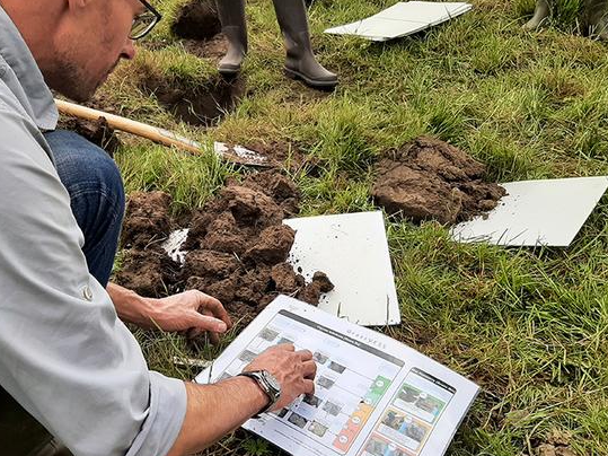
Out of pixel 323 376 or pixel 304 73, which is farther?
pixel 304 73

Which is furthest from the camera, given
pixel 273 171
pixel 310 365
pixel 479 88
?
pixel 479 88

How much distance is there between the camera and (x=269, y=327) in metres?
1.91

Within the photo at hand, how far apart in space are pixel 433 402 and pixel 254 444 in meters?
0.48

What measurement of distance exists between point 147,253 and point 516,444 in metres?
1.30

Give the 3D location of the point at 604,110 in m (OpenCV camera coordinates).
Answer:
(1.33, -0.52, 2.94)

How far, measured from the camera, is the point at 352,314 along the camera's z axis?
2.03 meters

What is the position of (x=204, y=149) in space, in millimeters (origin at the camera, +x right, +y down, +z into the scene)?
(-420, -331, 2718)

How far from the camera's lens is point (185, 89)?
3.58 m

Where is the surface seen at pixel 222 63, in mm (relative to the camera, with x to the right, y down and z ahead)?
(-447, -900, 3547)

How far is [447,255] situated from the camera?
226cm

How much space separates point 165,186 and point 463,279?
1198 millimetres

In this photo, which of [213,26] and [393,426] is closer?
[393,426]

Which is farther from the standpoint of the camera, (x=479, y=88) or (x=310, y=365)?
(x=479, y=88)

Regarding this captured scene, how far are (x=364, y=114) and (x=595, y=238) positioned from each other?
116 cm

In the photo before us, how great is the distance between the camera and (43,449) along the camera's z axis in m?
1.52

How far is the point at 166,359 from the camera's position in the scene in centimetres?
182

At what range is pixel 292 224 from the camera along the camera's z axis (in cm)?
238

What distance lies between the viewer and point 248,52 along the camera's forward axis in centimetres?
373

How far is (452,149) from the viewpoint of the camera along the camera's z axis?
270 centimetres

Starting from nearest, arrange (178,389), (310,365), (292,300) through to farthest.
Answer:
(178,389) → (310,365) → (292,300)

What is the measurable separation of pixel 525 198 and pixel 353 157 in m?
0.71

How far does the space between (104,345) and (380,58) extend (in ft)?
9.57
